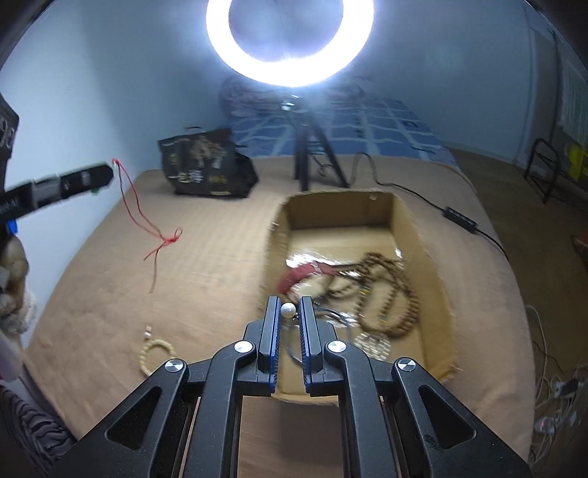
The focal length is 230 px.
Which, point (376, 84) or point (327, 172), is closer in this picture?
point (327, 172)

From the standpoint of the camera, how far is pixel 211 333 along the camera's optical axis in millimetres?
251

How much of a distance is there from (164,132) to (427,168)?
89.8 cm

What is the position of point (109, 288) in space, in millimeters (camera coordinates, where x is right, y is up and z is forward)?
(-341, -84, 322)

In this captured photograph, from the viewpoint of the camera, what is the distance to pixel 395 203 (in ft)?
0.964

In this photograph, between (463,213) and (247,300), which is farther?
(463,213)

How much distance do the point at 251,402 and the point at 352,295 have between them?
0.550ft

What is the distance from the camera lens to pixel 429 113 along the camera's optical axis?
3.799 ft

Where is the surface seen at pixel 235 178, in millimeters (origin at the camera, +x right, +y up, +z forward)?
(-106, 129, 420)

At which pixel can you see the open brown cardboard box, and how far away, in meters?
(409, 239), 0.257 meters

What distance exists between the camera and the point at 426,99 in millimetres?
1094

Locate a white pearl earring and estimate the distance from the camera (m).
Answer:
(287, 311), 0.120 m

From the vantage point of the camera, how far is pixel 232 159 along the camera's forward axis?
39.9 cm

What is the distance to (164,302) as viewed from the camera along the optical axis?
0.291 meters

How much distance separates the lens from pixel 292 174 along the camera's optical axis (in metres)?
0.491

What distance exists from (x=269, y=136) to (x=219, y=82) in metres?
0.616

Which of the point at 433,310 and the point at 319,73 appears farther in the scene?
the point at 319,73

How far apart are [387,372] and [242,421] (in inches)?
7.50

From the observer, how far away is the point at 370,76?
2.569 ft
